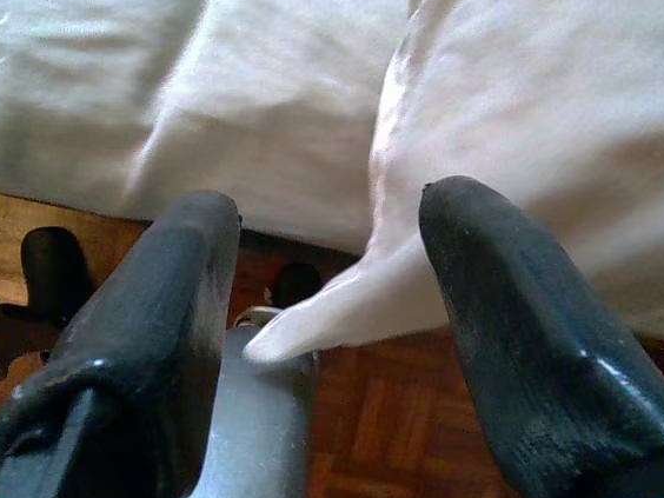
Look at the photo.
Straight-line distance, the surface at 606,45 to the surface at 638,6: 10 mm.
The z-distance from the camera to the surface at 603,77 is 115 mm.
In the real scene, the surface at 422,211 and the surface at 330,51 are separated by 143 mm, point to point.
